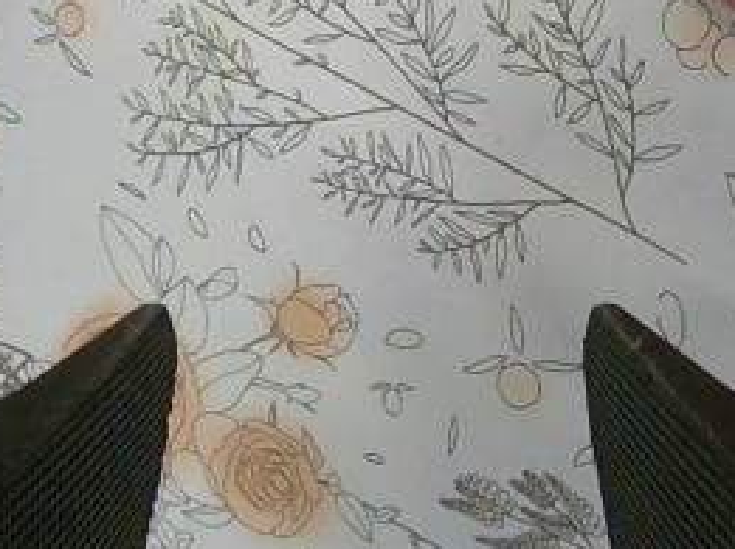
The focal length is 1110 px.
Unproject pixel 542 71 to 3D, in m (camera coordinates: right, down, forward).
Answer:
(0.033, -0.039, 0.207)

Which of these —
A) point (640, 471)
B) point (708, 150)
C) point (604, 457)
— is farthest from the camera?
point (708, 150)

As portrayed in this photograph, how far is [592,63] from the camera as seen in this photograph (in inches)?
7.98

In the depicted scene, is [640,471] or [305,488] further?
[305,488]

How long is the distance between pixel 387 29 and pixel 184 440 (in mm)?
107

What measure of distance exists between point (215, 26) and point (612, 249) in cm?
9.7

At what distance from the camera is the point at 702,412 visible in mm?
103

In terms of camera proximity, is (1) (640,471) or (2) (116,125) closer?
(1) (640,471)

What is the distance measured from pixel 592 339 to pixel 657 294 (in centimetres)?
6.6

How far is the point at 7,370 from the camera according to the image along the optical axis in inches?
11.04

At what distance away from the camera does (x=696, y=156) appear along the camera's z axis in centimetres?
19.7

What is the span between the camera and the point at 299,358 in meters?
0.242

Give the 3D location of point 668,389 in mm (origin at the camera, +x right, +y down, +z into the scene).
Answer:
(30, 11, 110)

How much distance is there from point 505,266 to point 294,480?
0.071m

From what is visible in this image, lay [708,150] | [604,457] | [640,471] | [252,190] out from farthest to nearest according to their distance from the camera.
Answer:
[252,190]
[708,150]
[604,457]
[640,471]

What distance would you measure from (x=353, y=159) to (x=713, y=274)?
0.075m

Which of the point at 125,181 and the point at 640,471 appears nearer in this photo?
the point at 640,471

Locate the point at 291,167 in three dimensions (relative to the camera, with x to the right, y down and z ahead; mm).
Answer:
(-16, -23, 235)

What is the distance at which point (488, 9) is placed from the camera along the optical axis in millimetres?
209

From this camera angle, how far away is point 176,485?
0.862 feet

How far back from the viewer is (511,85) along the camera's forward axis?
0.210m

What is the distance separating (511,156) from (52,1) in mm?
117

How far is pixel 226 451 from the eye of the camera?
0.837ft
